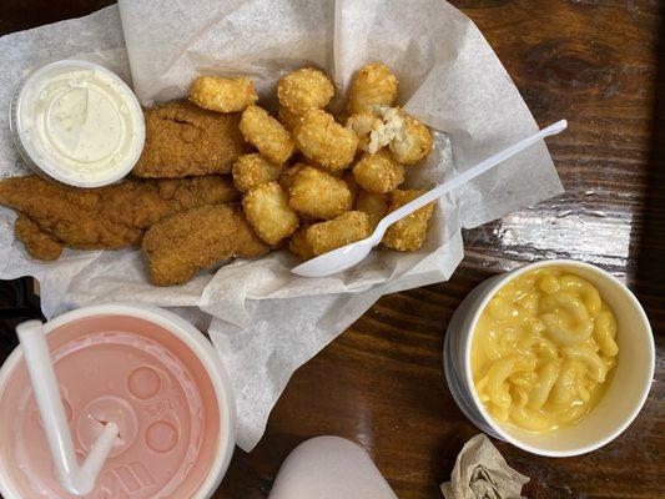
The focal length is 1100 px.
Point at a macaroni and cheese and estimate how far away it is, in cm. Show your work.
Location: (543, 349)
Edge pixels: (517, 426), (570, 273)
Span in pixels = √((570 - 517)² + (426 - 273)²) = 162 px
Actual span ≈ 7.7 cm
Distance = focal length · actual span / span in pixels = 1100 · 7.7 / 162 = 52.3 cm
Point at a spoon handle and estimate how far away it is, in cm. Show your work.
Location: (465, 177)
Edge pixels: (373, 235), (565, 120)
Span in pixels = √((565 - 373)² + (235 - 120)²) = 224 px
Actual span ≈ 10.1 cm
Distance = focal length · actual span / span in pixels = 1100 · 10.1 / 224 = 49.6 cm
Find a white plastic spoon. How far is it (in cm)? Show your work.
Location: (373, 240)
Edge pixels: (298, 275), (565, 120)
Span in pixels = √((565 - 298)² + (275 - 120)²) = 309 px
Actual span ≈ 14.2 cm
Distance = focal length · actual span / span in pixels = 1100 · 14.2 / 309 = 50.6 cm
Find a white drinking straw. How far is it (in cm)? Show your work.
Location: (59, 418)
Edge pixels: (23, 323), (91, 490)
Span in pixels = √((91 - 23)² + (490 - 323)²) = 180 px
Actual span ≈ 7.2 cm
Distance = focal length · actual span / span in pixels = 1100 · 7.2 / 180 = 44.0 cm
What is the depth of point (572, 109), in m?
0.553
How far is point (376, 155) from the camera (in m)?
0.525
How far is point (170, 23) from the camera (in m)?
0.515
